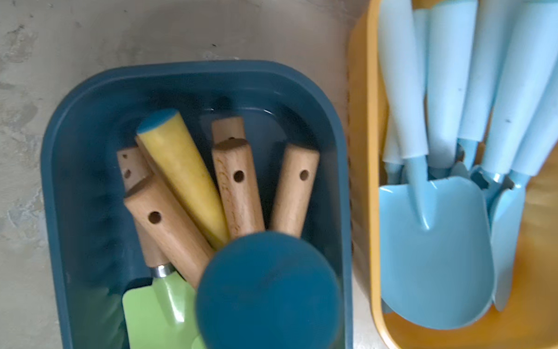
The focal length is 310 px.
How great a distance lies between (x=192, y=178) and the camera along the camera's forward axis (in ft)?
0.583

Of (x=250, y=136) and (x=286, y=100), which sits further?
(x=250, y=136)

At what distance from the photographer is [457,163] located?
22.1cm

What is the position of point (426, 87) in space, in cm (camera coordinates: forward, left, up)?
(21.7, -10.0, 5.5)

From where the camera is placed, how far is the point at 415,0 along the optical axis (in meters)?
0.215

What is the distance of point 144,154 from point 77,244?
0.063m

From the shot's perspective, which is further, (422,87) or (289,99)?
(422,87)

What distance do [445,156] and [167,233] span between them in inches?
7.39

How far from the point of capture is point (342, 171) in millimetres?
176

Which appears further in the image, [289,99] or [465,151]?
[465,151]

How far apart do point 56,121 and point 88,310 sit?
0.357ft

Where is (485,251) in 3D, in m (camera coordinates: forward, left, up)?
(0.179, -0.117, -0.041)

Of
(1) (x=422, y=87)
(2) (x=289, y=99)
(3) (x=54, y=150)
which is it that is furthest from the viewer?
(1) (x=422, y=87)

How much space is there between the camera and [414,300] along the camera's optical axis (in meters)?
0.197

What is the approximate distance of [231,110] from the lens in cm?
22.3

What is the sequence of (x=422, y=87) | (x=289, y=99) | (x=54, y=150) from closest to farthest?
(x=54, y=150), (x=289, y=99), (x=422, y=87)

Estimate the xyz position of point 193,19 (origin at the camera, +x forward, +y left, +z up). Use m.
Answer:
(0.218, 0.060, 0.101)

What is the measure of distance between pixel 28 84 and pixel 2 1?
51 millimetres

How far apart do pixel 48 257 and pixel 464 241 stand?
11.10 inches

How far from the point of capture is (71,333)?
16.9 centimetres

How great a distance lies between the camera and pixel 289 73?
16.6cm

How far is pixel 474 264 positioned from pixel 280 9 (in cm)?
19.9

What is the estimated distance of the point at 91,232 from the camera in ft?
0.643
